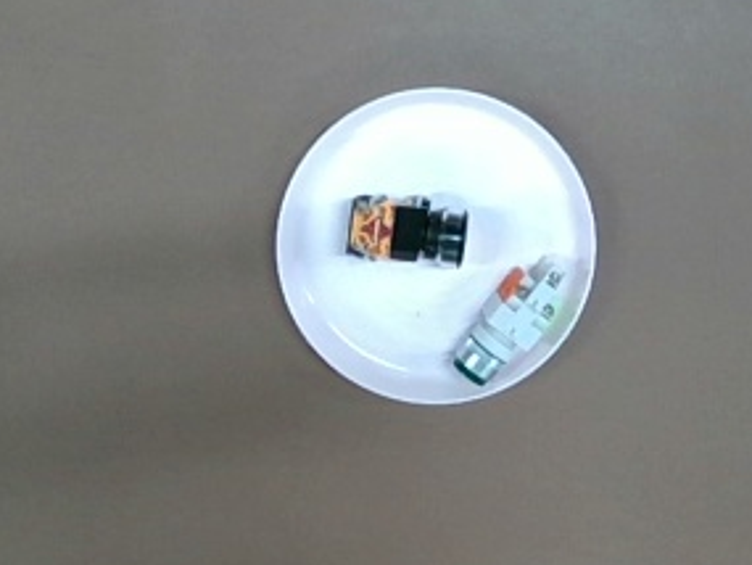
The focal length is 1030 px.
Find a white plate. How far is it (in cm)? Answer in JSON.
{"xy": [386, 320], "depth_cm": 61.4}
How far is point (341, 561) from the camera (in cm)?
64.2
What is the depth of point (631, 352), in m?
0.619
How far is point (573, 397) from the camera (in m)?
0.624
